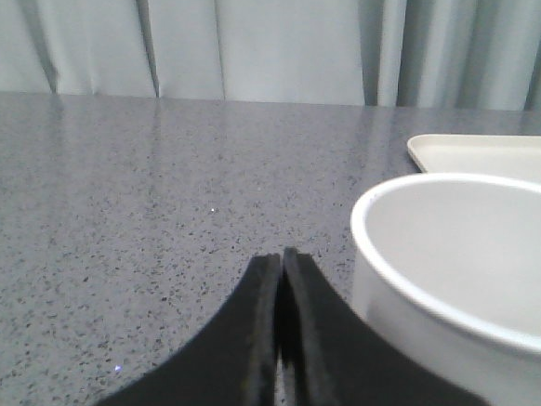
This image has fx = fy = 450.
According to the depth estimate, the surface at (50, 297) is 238 millimeters from the camera.
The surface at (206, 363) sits 71 millimeters from the camera.
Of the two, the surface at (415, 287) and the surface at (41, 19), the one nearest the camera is the surface at (415, 287).
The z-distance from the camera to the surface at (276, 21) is 545 millimeters.
